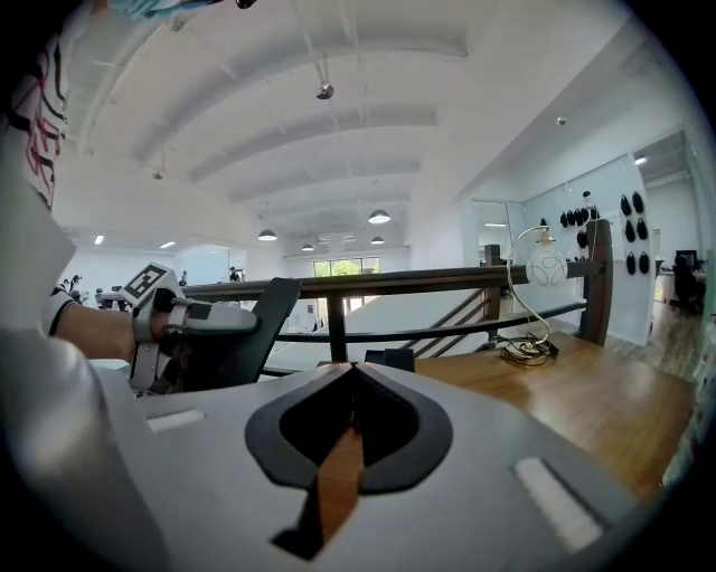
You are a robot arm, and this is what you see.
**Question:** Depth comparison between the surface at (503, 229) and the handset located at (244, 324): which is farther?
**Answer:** surface at (503, 229)

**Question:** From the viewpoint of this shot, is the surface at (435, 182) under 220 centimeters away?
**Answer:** No.

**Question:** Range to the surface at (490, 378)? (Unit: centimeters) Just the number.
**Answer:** 35.6

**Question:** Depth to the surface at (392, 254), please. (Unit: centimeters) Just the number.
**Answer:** 614.4

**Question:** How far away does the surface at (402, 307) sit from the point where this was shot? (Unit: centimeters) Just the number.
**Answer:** 211.2

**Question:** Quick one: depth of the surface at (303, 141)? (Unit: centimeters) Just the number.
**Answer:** 272.1

